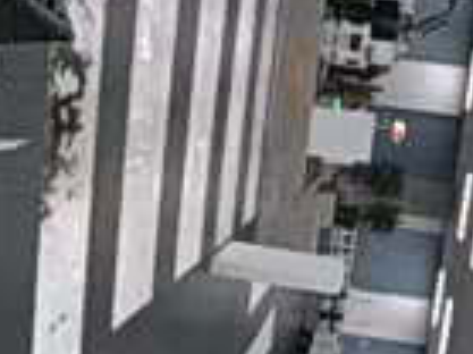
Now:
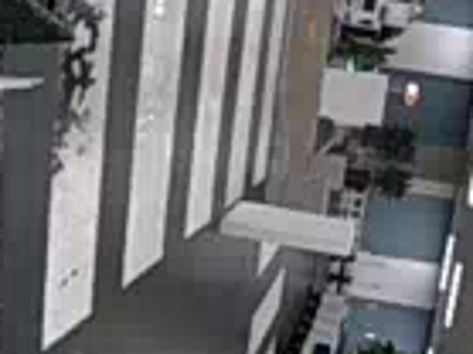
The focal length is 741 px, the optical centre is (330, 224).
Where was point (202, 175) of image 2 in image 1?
[191, 215]
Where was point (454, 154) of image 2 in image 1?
[442, 190]
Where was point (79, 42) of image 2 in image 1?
[67, 89]
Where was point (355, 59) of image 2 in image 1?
[342, 98]
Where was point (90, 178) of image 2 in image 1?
[78, 222]
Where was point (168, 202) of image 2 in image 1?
[157, 243]
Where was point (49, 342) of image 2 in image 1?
out of view
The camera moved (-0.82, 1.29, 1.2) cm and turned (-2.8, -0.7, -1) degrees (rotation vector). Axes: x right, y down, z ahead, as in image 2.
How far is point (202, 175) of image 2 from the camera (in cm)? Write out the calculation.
Same point in image 1: (191, 215)
Lens distortion: small
Corrected for the turn = (191, 215) rotated by (2.8, 0.7, 1) degrees = (201, 176)
Shift in x = 201 − 202 = -1 px, too small to triangulate
Estimated depth ≈ 429.4 cm
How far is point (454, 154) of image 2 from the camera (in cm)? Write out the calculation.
Same point in image 1: (442, 190)
Lens distortion: small
Corrected for the turn = (442, 190) rotated by (2.8, 0.7, 1) degrees = (453, 156)
Shift in y = 156 − 154 = 2 px, too small to triangulate
Estimated depth ≈ 1423.4 cm
